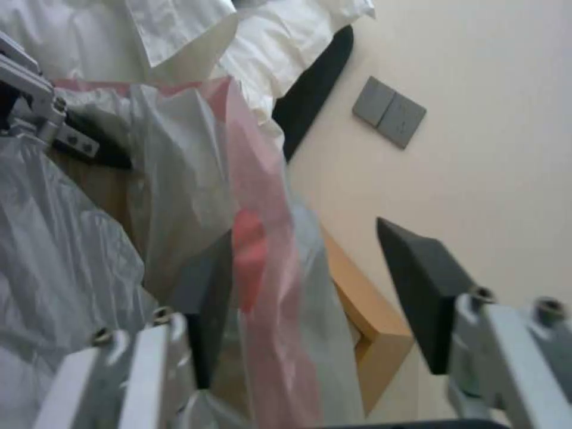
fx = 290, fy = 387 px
What's the camera's distance to the spot at pixel <105, 75> (cm)? A rough figure will do. Number only.
=> 42
Tell me how far into the scene the spot at pixel <280, 65> sits, measured from the camera. (Unit: cm) A rough figure will do. Number only.
=> 72
How much more depth does the spot at pixel <484, 74> have than the spot at pixel <133, 52> (cm)? A rough figure will do. Number only.
=> 22
Work out how far the spot at pixel <366, 180> is from the camera's viewpoint. (Unit: cm) A rough figure will do. Number only.
=> 75
Say how far the spot at pixel <366, 180> is from the spot at pixel <280, 65>. (Unit: cm) A rough figure will do. Number only.
=> 31
What distance separates the spot at pixel <494, 270> from the camera (cm)? A rough figure will do. Number only.
=> 56
Can you tell how far the spot at pixel <480, 169> is from the camera (cm)? A rough figure will do. Number only.
=> 60
